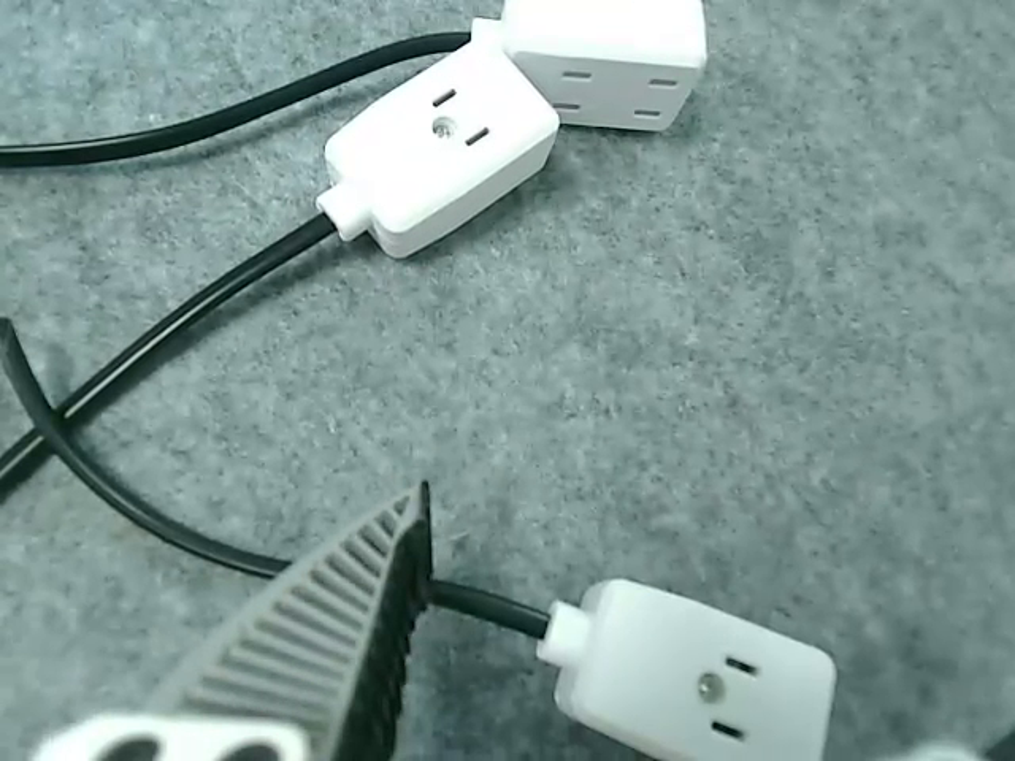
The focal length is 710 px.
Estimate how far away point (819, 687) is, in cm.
14.0
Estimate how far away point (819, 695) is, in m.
0.14
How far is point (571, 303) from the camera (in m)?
0.18
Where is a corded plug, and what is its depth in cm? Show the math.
Pixel: (668, 674)
Edges: (548, 633), (825, 733)
Size in the image = sqrt((825 - 548)^2 + (733 - 633)^2) = 294 px
True size ≈ 5.6 cm
Distance from the camera = focal length * true size / size in the image = 710 * 5.6 / 294 = 13.5 cm
